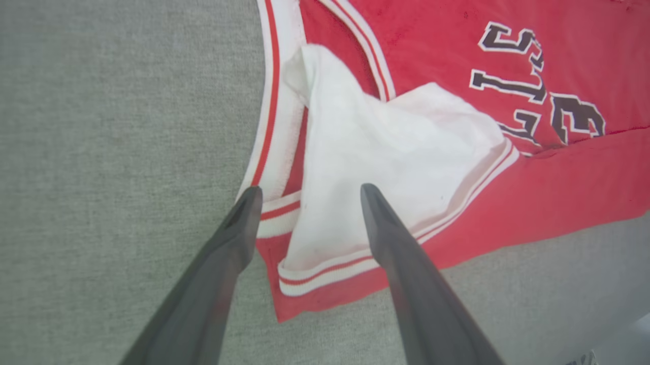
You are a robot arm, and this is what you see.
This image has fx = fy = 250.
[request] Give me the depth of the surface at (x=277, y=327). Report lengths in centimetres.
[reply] 13 cm.
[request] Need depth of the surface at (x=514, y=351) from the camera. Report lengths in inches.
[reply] 7 in.
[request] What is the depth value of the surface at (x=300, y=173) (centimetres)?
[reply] 14 cm.
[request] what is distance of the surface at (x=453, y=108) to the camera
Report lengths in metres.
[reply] 0.15 m.
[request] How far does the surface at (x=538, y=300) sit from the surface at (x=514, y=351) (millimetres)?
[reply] 44 mm.
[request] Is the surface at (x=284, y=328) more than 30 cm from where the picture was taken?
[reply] No.
